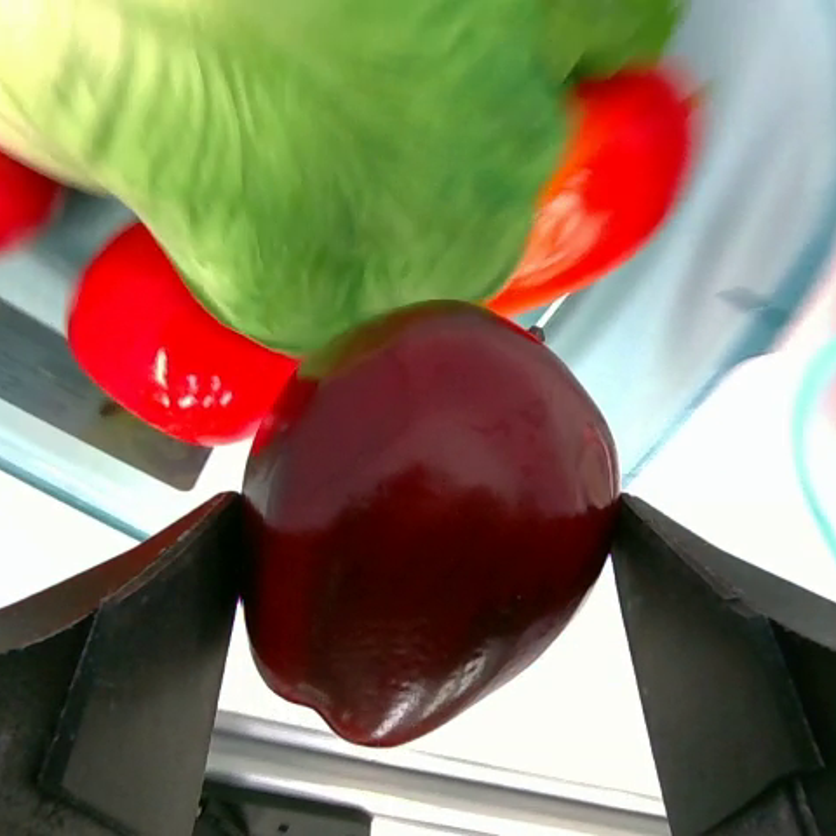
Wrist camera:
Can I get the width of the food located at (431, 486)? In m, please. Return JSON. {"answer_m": 0.068}
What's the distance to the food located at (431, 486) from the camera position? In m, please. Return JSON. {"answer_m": 0.110}
